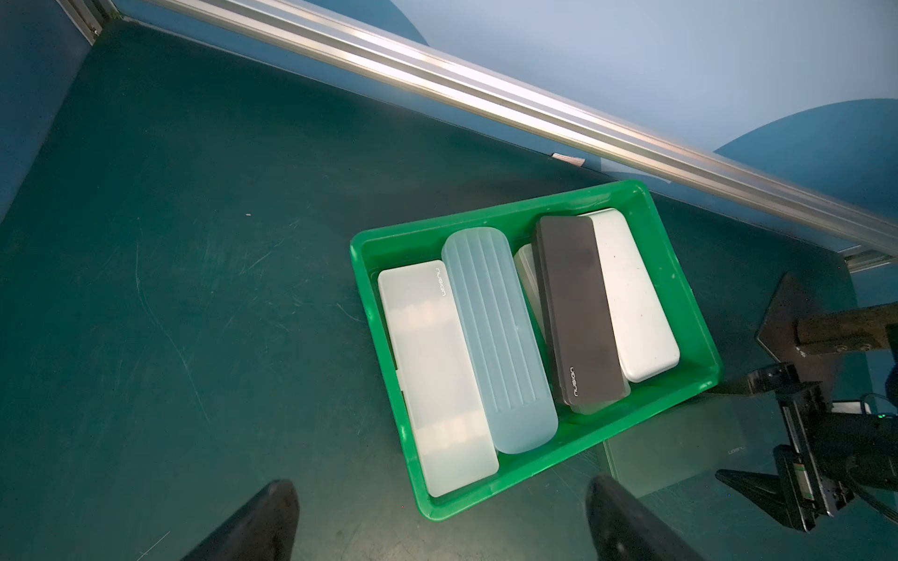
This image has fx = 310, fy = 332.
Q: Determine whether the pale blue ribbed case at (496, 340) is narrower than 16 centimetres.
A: Yes.
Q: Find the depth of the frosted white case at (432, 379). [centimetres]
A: 28.4 centimetres.
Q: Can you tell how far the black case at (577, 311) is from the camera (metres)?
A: 0.338 metres.
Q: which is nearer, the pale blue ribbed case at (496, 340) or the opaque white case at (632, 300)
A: The pale blue ribbed case.
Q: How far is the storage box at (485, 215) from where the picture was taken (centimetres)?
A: 33.3 centimetres.
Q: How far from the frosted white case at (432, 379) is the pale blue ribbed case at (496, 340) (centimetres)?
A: 7.4 centimetres.
